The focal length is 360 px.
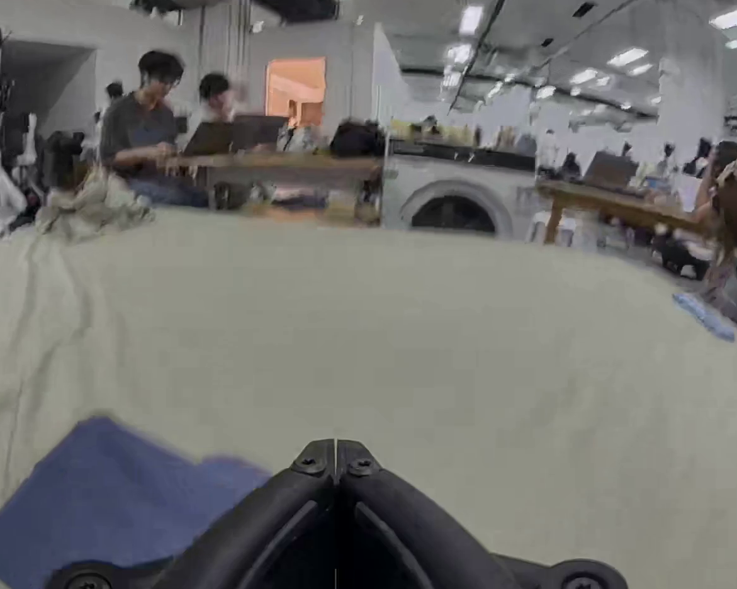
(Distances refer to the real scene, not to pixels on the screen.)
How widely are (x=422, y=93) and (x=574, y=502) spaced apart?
8.216m

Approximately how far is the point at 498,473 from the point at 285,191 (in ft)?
6.772

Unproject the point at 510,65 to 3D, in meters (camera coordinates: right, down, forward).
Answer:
(3.225, -4.951, 6.462)

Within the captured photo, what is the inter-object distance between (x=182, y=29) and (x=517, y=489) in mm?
6894

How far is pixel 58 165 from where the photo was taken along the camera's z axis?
304.7 cm

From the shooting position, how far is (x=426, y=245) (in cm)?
83.7

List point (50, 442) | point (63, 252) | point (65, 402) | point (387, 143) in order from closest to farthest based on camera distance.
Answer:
point (50, 442), point (65, 402), point (63, 252), point (387, 143)

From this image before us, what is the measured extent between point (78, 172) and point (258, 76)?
349.6 cm

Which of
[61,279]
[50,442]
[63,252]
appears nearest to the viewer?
[50,442]

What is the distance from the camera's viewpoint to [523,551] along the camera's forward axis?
0.590 ft

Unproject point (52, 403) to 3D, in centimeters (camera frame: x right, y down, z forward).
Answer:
(-28.7, 10.4, 23.2)

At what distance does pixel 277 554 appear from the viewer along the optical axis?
0.206 ft

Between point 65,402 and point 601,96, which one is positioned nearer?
point 65,402

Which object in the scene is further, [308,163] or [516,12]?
[516,12]

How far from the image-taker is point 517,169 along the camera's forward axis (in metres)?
1.195

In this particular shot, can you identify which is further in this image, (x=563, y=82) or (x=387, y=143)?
(x=563, y=82)

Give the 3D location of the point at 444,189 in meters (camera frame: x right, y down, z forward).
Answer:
(0.283, -0.385, 1.268)

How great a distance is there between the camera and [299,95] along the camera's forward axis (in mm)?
5647

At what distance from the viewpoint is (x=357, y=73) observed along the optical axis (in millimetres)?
5236

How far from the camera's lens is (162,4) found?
12.262 feet

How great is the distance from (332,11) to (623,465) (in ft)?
21.845

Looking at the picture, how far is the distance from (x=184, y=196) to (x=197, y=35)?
5.270 metres

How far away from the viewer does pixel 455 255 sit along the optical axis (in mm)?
767
